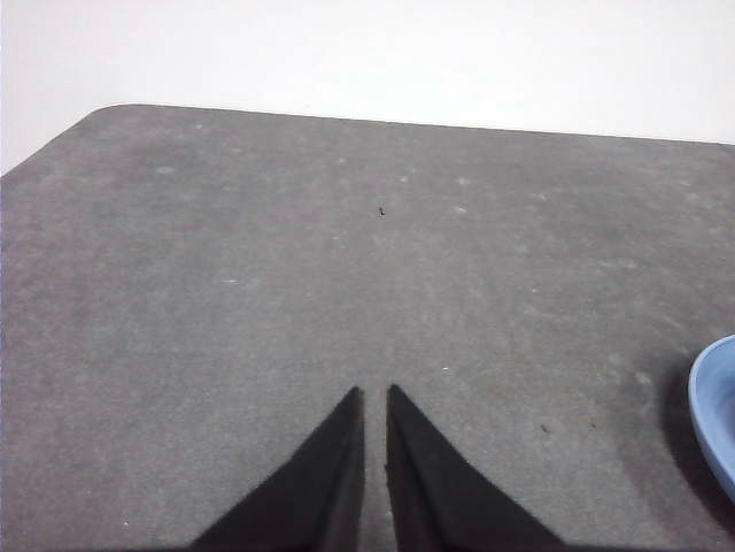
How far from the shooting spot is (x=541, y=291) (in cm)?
38.9

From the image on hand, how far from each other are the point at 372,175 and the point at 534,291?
0.24 meters

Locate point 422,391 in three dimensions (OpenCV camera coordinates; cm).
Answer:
(2.6, 6.4, 29.2)

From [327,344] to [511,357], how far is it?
0.11 metres

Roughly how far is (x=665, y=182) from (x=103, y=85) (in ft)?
2.29

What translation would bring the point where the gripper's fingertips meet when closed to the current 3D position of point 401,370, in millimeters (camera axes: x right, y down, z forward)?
(14, 25, 182)

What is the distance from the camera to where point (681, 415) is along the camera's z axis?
0.29 metres

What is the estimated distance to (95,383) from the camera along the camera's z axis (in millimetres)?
278

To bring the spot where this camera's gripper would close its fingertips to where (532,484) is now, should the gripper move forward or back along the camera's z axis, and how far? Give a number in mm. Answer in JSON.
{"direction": "forward", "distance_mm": 124}

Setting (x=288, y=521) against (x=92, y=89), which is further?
(x=92, y=89)

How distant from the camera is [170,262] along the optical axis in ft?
1.25

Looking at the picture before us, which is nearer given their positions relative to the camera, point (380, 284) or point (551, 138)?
point (380, 284)

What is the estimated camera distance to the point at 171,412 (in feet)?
0.87

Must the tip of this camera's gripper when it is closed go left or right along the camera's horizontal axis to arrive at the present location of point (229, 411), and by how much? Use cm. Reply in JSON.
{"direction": "left", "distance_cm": 7.7}

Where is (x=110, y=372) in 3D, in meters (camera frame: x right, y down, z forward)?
(-0.145, 0.052, 0.286)

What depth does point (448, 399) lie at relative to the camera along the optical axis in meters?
0.29

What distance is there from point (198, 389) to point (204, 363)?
0.02 meters

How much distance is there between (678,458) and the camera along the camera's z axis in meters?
0.27

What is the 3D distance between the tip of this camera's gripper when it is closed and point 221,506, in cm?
14.1

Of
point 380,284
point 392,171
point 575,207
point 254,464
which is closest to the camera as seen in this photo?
point 254,464

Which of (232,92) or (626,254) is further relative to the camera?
(232,92)

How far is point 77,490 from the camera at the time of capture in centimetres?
22.6

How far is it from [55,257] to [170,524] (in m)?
0.24

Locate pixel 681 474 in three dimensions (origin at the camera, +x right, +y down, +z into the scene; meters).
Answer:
(0.151, 0.098, 0.259)

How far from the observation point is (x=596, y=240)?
468mm

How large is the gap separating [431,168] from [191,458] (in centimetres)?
42.7

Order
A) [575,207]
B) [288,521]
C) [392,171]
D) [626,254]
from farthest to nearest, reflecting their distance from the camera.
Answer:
[392,171]
[575,207]
[626,254]
[288,521]
